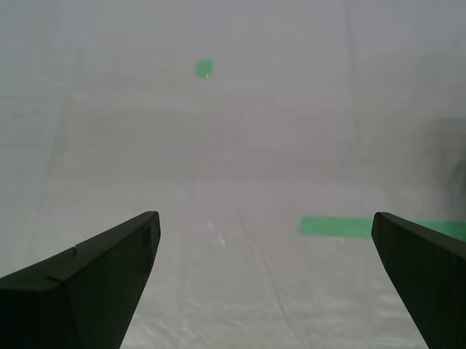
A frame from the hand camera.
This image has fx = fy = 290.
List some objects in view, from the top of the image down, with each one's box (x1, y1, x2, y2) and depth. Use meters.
- small green square: [197, 60, 213, 79], 0.343 m
- green tape strip: [299, 216, 466, 241], 0.281 m

